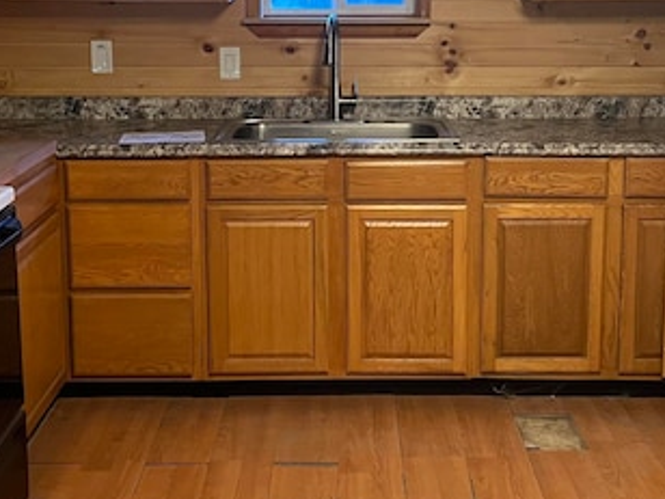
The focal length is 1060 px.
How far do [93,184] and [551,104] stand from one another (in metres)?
1.66

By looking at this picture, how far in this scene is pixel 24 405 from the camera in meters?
2.93

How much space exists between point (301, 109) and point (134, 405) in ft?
3.91

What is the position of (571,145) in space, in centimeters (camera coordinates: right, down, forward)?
(75, -33, 330)

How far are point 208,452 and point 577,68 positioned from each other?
74.0 inches

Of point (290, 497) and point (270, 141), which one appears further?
point (270, 141)

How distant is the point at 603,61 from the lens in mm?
3795

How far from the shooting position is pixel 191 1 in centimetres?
354

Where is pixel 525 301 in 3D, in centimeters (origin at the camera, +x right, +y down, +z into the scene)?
(62, 16, 344)

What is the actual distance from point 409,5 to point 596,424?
1.60m

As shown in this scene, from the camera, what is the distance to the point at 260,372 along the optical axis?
3505 millimetres

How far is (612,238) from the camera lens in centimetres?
337

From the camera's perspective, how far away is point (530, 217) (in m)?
3.36

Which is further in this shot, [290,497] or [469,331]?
[469,331]

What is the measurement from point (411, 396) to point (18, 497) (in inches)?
52.9

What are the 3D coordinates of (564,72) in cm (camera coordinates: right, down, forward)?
(85, -65, 381)

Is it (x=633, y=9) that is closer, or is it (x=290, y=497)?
(x=290, y=497)

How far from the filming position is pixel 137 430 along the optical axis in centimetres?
335

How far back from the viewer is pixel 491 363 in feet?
11.5

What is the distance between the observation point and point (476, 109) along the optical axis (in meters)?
3.82

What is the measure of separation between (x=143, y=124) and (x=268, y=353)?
0.96m
